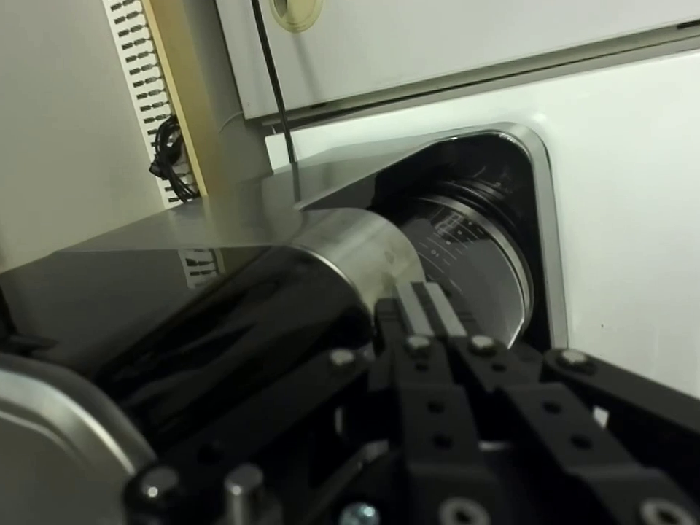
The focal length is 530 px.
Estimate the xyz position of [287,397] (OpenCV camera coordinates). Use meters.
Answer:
(-0.013, 0.027, 0.107)

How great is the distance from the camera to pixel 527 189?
350 millimetres

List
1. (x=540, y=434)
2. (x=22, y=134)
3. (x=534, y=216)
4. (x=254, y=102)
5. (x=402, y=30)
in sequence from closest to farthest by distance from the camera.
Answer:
(x=540, y=434)
(x=534, y=216)
(x=22, y=134)
(x=402, y=30)
(x=254, y=102)

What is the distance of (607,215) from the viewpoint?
377 mm

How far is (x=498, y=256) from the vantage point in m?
0.335

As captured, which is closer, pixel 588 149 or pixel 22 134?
pixel 588 149

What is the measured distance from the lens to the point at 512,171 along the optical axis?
35.1 centimetres

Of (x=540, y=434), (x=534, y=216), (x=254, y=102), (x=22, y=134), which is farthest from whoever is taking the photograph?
(x=254, y=102)

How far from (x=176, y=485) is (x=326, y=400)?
0.034 meters

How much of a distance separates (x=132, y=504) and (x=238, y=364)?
0.203 feet

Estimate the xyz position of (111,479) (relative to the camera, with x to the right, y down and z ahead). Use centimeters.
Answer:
(-5.0, 4.5, 10.9)

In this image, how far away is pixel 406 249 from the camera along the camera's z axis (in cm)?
20.0

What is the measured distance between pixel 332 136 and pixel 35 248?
0.295 meters

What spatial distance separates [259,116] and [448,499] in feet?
2.096

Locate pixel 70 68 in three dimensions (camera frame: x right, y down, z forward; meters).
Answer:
(-0.277, -0.193, 0.517)

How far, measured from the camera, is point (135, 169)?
1.856 feet

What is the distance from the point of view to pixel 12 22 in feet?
1.563

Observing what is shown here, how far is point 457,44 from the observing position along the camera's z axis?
525mm

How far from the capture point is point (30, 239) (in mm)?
479

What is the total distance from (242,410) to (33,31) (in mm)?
538

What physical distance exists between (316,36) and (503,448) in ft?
1.901

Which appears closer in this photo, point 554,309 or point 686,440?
point 686,440

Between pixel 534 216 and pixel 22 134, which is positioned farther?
pixel 22 134
